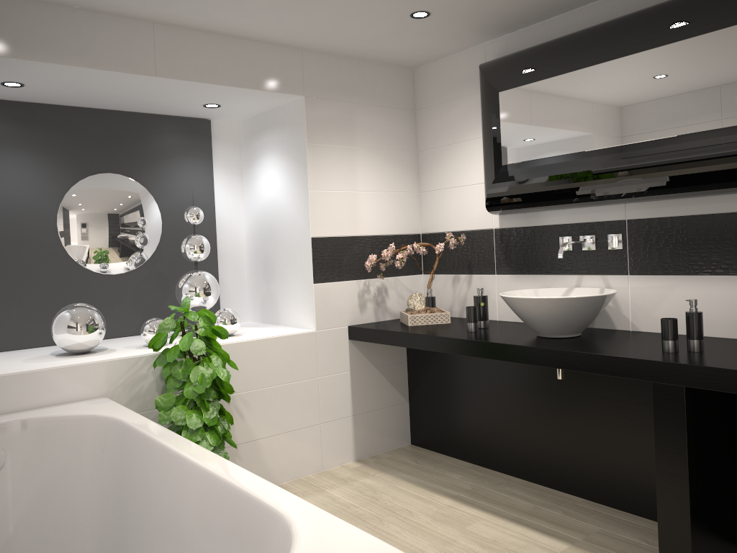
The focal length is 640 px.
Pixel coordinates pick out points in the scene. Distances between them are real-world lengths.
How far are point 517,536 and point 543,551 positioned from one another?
0.56 feet

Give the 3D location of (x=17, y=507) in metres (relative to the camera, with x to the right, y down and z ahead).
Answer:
(-1.46, 1.04, 2.65)

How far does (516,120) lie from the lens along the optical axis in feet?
11.1

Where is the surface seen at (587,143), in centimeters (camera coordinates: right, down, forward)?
(105, -53, 305)

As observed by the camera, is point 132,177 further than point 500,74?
Yes

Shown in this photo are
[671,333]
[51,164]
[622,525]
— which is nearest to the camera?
[671,333]

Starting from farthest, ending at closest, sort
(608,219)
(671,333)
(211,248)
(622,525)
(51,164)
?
(211,248)
(51,164)
(608,219)
(622,525)
(671,333)

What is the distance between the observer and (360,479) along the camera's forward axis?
12.0 ft

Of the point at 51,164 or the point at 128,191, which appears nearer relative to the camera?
the point at 51,164

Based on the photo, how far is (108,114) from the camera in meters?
3.89

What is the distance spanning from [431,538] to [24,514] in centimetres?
174

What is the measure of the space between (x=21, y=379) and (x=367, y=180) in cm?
223

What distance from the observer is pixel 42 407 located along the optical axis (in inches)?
113

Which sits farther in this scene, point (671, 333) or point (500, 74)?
point (500, 74)

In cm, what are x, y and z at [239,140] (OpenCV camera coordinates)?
(-90, -81, 446)

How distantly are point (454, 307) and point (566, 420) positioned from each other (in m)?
1.09

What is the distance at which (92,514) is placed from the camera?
266 centimetres

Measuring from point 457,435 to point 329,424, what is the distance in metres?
0.79

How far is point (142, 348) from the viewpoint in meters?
3.41

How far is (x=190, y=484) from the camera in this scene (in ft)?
6.66

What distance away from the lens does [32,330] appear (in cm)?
361

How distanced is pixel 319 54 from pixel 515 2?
1226mm

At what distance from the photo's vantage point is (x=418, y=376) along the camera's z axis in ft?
13.7
